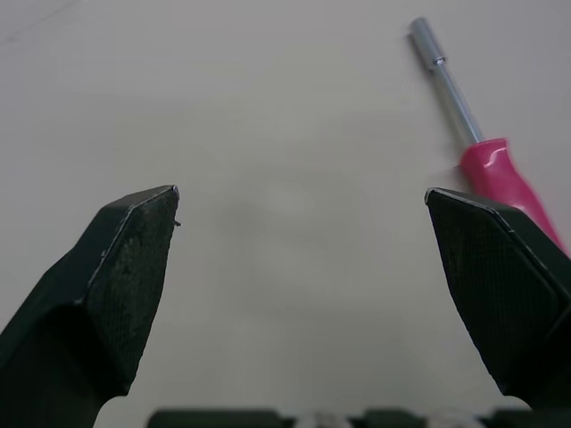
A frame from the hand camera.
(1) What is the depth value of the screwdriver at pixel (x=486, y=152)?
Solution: 15.4 cm
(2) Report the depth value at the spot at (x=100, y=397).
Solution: 6.4 cm
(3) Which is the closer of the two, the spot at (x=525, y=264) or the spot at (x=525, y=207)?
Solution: the spot at (x=525, y=264)
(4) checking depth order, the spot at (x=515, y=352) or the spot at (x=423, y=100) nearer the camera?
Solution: the spot at (x=515, y=352)
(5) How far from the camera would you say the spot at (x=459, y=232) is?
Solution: 8.2 cm
